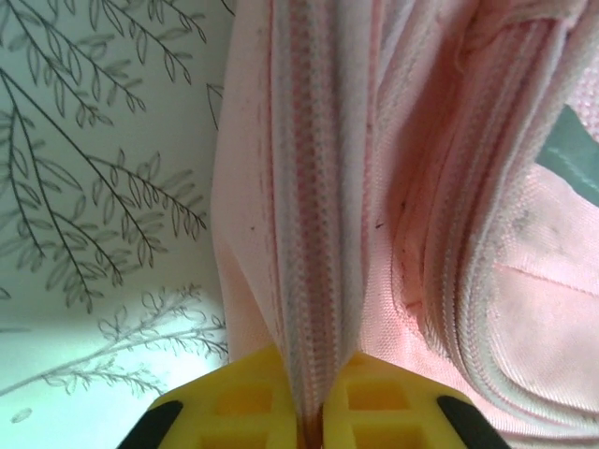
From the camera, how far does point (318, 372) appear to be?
0.068 metres

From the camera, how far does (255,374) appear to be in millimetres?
73

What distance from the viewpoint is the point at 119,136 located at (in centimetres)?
8.2

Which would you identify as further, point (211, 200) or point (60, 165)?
point (211, 200)

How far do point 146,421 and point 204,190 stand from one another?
0.186 ft

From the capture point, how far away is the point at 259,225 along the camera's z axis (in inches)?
2.78

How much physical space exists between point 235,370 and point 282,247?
30 millimetres

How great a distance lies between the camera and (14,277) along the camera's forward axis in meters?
0.079

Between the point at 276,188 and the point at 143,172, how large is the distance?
4.2 cm

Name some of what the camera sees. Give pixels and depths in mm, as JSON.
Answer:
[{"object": "zip tape", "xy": [314, 234], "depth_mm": 63}]

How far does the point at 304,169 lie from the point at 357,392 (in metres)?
0.044

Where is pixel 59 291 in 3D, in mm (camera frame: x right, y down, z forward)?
(-57, 16, 85)

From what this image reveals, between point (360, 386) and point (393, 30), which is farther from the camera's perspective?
point (393, 30)

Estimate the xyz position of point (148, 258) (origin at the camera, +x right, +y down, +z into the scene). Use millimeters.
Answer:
(-40, 9, 94)

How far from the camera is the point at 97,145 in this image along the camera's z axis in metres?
0.080

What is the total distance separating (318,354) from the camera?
0.067 m

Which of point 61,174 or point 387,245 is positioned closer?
point 61,174

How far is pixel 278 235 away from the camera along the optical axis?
6.4 centimetres
